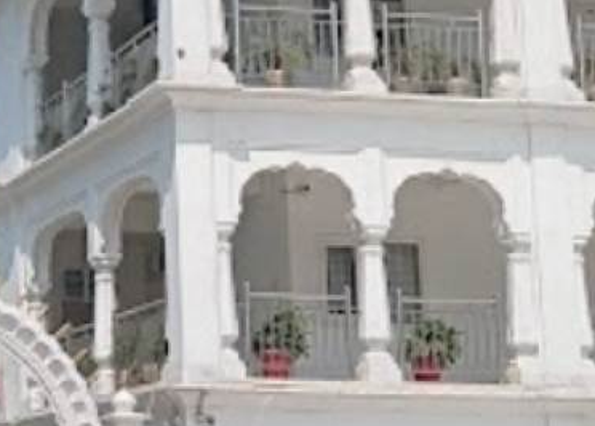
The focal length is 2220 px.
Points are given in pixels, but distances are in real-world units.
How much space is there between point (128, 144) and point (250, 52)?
1.47 metres

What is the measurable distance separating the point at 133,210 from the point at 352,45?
4285mm

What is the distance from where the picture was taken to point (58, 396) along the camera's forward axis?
19059mm

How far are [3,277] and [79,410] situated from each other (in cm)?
707

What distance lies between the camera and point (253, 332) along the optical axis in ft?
68.6

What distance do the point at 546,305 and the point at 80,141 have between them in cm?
495

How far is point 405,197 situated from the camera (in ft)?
74.6

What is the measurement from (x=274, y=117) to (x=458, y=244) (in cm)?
351

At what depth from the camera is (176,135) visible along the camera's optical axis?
65.0 feet

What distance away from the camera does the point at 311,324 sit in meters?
21.2

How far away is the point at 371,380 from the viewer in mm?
20158

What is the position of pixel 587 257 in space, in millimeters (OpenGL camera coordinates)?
(2975, -446, -23096)

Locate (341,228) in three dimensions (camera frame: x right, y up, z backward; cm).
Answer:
(44, -15, -2238)

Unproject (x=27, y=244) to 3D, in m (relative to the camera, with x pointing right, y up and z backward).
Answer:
(-3.04, -0.36, -25.00)

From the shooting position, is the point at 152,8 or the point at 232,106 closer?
the point at 232,106

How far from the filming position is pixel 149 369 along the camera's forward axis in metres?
20.9

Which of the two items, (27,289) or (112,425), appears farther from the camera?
(27,289)

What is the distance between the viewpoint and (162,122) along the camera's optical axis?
66.3 feet

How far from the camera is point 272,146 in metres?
20.2

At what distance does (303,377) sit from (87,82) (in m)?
4.32

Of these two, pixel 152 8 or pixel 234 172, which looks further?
pixel 152 8
